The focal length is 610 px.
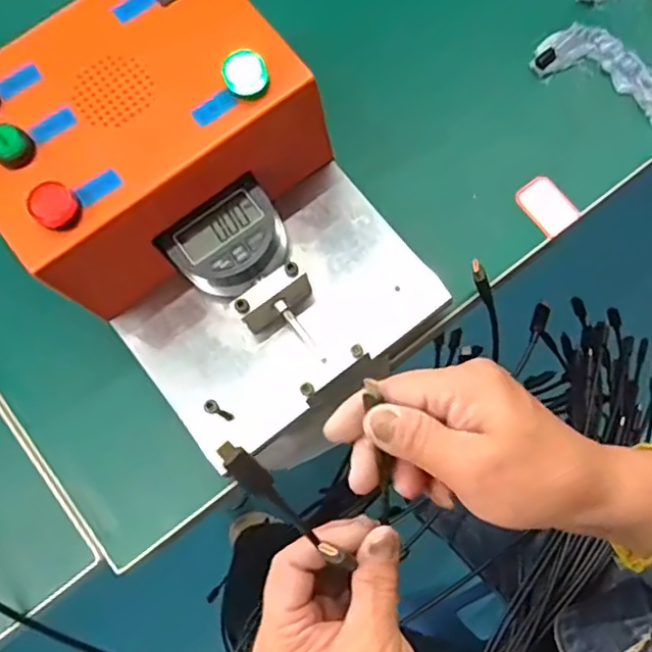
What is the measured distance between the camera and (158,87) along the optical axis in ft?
0.978

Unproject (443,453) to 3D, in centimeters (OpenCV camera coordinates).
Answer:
(5.0, 5.3, 23.9)

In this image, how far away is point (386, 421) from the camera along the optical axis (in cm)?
25.0

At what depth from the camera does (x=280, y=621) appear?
24.5 centimetres

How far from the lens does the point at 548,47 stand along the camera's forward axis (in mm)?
373

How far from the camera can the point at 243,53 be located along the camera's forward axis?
284 mm

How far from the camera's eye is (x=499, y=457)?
0.230 m

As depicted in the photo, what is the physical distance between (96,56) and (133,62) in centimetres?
1.7

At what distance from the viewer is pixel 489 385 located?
0.783 ft

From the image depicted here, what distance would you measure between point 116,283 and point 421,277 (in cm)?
15.9

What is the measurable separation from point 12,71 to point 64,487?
203mm

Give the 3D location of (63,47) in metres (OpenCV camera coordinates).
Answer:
(-0.116, -0.125, 0.312)

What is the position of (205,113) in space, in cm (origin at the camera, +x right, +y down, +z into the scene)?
(-5.0, -9.2, 29.0)

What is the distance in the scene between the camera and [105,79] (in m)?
0.303

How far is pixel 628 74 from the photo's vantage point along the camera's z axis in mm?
358

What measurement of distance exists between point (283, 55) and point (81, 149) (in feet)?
0.324
